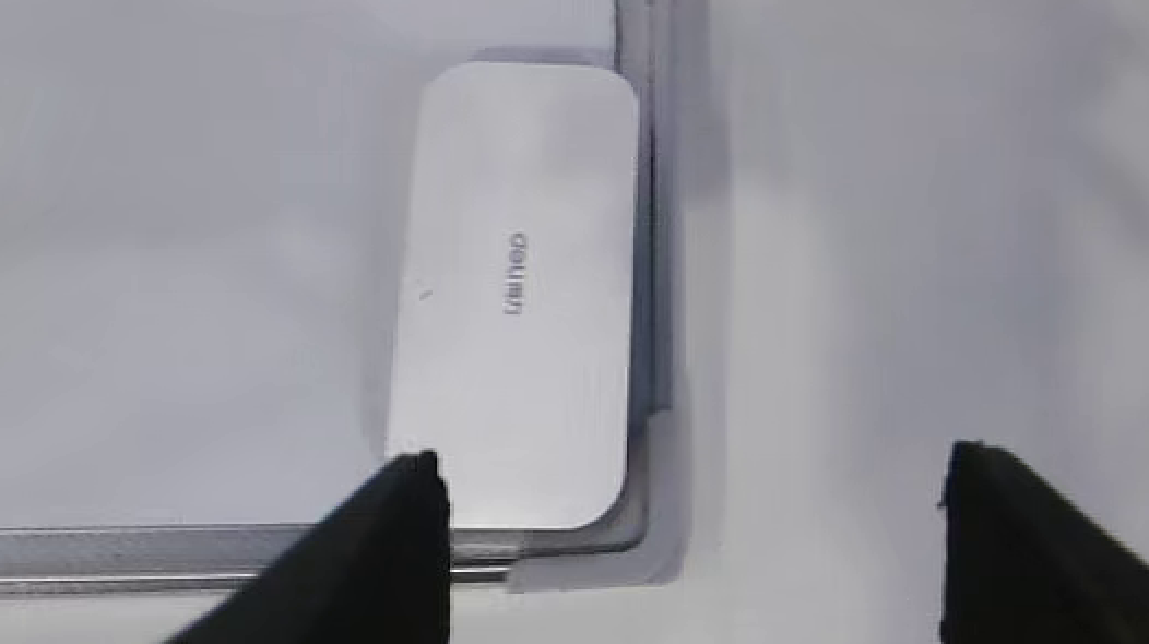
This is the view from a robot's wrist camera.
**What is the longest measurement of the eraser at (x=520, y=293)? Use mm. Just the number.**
136

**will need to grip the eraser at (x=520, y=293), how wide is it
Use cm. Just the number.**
6

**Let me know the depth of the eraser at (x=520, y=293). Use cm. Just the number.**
29

